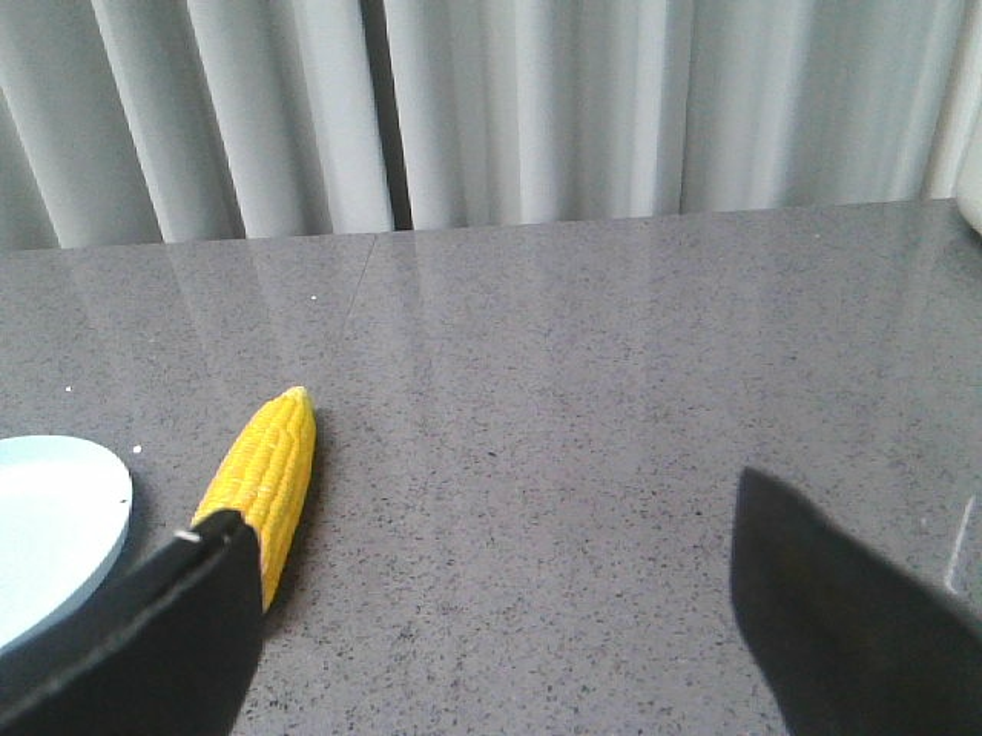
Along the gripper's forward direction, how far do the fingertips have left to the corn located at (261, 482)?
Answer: 24.2 cm.
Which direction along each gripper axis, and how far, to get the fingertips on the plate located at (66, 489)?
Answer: 25.7 cm to the left; 16.8 cm down; 30.0 cm forward.
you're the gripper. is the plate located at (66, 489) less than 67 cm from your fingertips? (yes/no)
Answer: Yes.
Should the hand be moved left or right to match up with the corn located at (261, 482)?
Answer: Left.
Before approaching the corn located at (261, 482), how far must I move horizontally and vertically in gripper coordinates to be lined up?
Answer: 12.0 cm to the left; 12.9 cm down.
